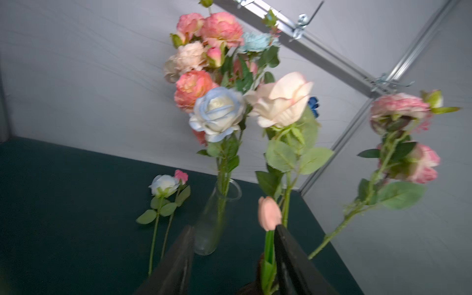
Can you tell me the distance from the gripper's fingers to the vase at (218,210)?
307 millimetres
gap between jaw tips and the pink bud at (269,214)?
161 millimetres
